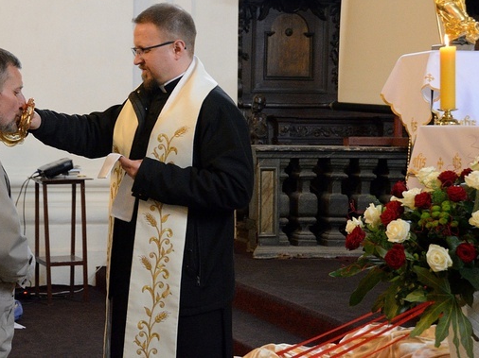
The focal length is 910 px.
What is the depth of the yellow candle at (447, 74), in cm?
409.4
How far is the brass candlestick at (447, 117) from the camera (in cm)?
430.1
